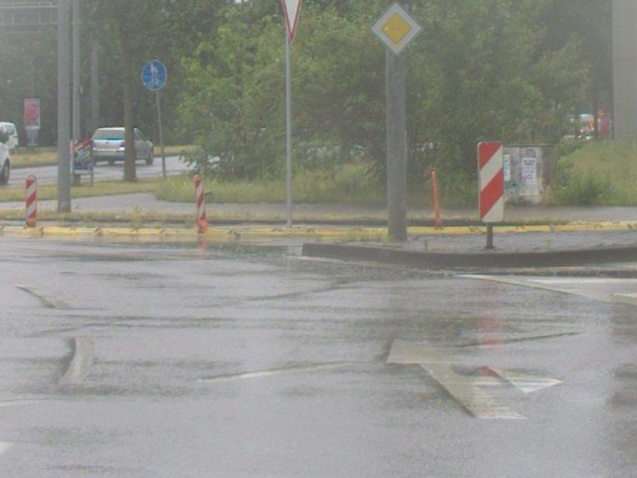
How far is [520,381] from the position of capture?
93.5ft

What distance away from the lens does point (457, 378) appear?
1117 inches

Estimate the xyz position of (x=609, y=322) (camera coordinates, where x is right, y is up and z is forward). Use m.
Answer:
(2.75, -0.78, 28.20)

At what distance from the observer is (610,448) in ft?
92.2

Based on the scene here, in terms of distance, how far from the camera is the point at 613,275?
28.1 meters

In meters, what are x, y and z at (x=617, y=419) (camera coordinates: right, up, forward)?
(2.83, -1.70, 28.34)

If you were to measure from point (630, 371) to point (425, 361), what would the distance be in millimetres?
1941

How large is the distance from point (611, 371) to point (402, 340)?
3366mm

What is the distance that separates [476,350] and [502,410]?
0.61 m

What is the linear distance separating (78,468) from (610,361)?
17040 millimetres

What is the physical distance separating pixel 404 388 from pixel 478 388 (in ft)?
8.15

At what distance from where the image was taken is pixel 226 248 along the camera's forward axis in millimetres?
37557

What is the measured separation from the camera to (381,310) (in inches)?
1120

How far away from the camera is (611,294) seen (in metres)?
28.3

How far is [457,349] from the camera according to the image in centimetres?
2824

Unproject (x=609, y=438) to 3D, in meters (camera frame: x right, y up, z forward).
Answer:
(2.73, -1.86, 28.09)

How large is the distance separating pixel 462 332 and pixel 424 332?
1.32 ft

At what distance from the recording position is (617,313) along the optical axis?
28.3 m
